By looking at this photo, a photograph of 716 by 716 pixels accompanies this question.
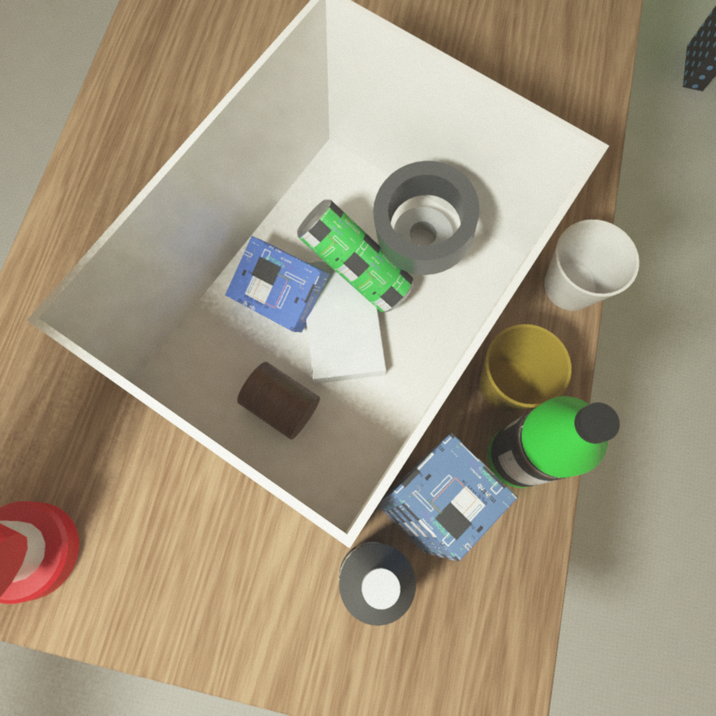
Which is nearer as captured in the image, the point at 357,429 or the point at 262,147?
the point at 262,147

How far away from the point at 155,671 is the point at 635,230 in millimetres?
1601

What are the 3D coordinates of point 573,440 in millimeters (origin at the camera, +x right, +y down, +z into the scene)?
(172, 66, 483)

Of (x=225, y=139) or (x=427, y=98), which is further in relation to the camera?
(x=427, y=98)

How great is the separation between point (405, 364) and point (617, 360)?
42.67 inches

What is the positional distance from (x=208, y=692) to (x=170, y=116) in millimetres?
668

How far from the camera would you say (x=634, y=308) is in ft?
5.32

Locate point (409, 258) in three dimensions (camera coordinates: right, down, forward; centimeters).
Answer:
(5.1, -9.9, 60.5)

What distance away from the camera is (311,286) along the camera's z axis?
0.65 meters

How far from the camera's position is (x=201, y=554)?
0.63 m

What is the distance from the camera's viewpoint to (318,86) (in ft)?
2.17

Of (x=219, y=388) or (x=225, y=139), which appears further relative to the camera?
(x=219, y=388)

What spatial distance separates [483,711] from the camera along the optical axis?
1.965ft

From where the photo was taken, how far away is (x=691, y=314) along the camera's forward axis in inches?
63.83

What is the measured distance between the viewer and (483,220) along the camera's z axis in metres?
0.72

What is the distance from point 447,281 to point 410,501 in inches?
13.34

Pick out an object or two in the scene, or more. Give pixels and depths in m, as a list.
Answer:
- bottle [553, 442]: 0.500 m

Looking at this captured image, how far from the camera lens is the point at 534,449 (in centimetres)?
51.8
